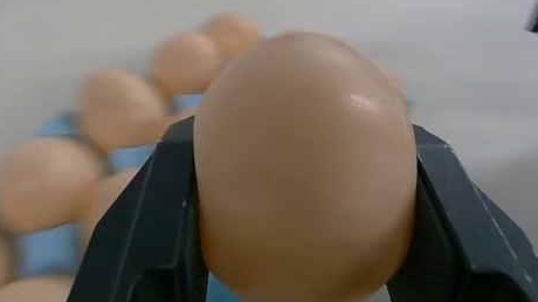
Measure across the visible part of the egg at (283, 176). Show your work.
Physical size ~ 3.4 cm
Opposite edges: (197, 184), (415, 165)
Size in pixels = sqrt((415 - 197)**2 + (184 - 165)**2) = 219 px
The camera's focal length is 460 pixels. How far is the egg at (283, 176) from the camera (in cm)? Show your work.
Distance = focal length * physical size / size in pixels = 460 * 3.4 / 219 = 7.1 cm
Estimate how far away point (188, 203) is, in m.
0.068
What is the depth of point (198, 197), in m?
0.072
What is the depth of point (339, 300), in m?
0.070
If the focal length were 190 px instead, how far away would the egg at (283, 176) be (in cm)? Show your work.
Distance = focal length * physical size / size in pixels = 190 * 3.4 / 219 = 2.9 cm
